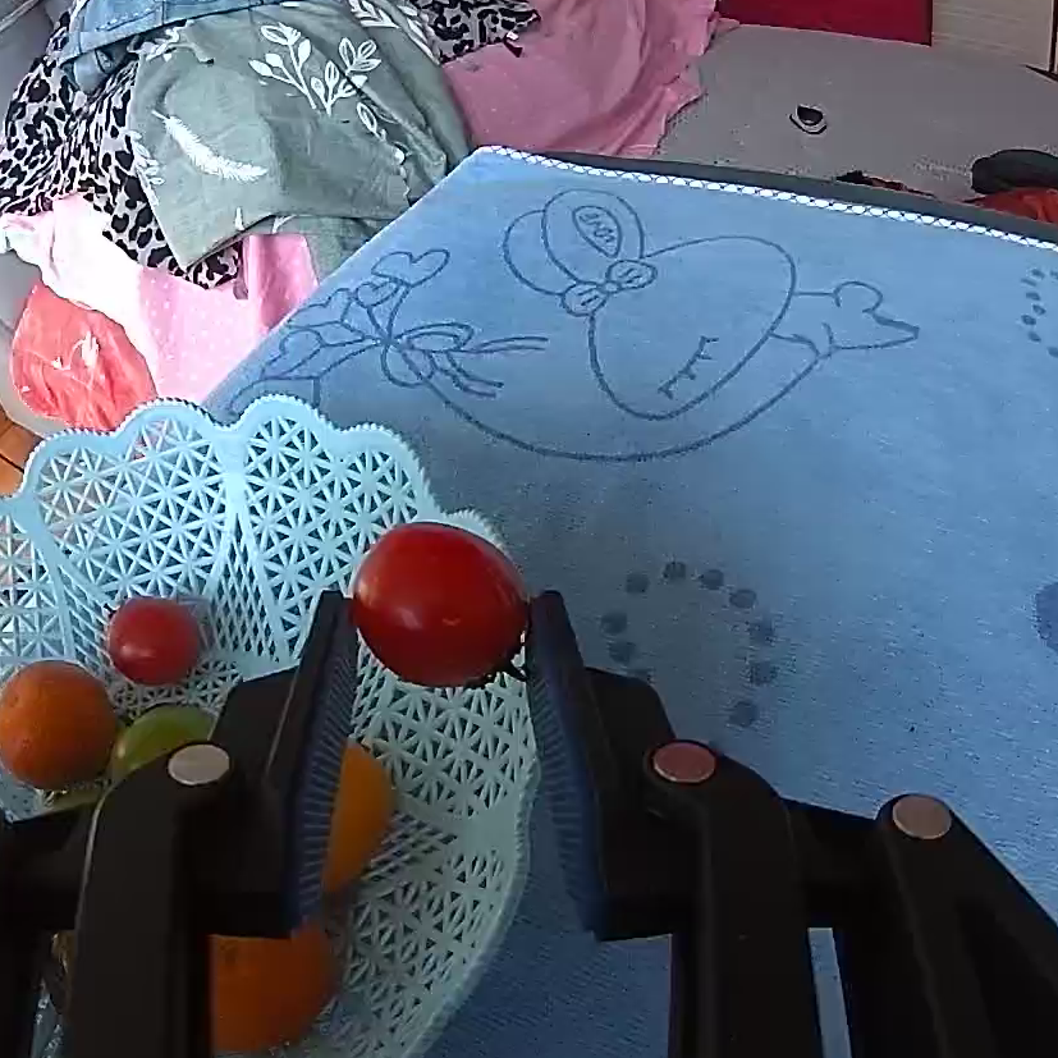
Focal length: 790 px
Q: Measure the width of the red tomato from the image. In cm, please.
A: 3cm
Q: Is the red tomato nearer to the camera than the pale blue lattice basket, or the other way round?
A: The red tomato
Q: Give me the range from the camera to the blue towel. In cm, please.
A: 21cm
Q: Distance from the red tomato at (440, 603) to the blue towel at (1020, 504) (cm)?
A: 21cm
